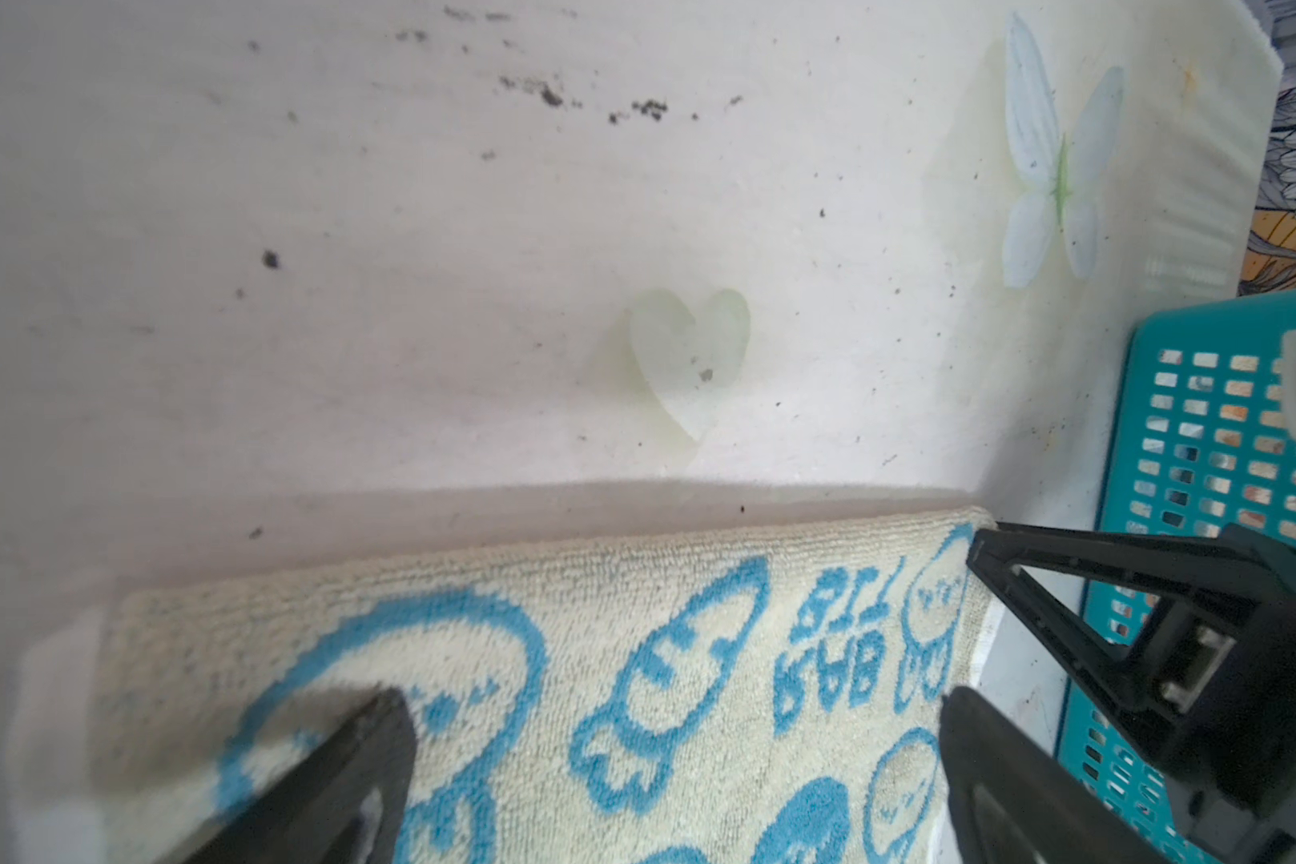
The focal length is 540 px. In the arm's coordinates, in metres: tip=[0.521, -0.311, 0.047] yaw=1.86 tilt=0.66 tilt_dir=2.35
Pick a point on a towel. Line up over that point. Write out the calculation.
Towel: at (674, 702)
Spot straight below the gripper: (599, 648)
Offset right in the picture ≈ 0.020 m
Offset up in the picture ≈ -0.021 m
Picture right, in the arm's axes = (cos(yaw), sin(yaw)) = (cos(1.86), sin(1.86)) = (-0.285, 0.958)
Picture up, in the arm's axes = (-sin(yaw), cos(yaw)) = (-0.958, -0.285)
Move = offset right × picture right + offset up × picture up = 0.020 × (-0.285, 0.958) + (-0.021) × (-0.958, -0.285) = (0.014, 0.025) m
New position = tip + move = (0.521, -0.311) + (0.014, 0.025) = (0.535, -0.286) m
Length of the move = √(0.014² + 0.025²) = 0.029 m
Lined up before moving (within 0.02 m)? 0.029 ≥ 0.02, so no
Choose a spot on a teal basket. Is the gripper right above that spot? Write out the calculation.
Teal basket: at (1207, 465)
Spot straight below the gripper: (599, 648)
Offset right in the picture ≈ 0.298 m
Offset up in the picture ≈ 0.001 m
Picture right, in the arm's axes = (cos(yaw), sin(yaw)) = (cos(1.86), sin(1.86)) = (-0.285, 0.958)
Picture up, in the arm's axes = (-sin(yaw), cos(yaw)) = (-0.958, -0.285)
Move = offset right × picture right + offset up × picture up = 0.298 × (-0.285, 0.958) + 0.001 × (-0.958, -0.285) = (-0.086, 0.285) m
New position = tip + move = (0.521, -0.311) + (-0.086, 0.285) = (0.435, -0.026) m
Length of the move = √((-0.086)² + 0.285²) = 0.298 m
Lined up (within 0.02 m)? 0.298 ≥ 0.02, so no
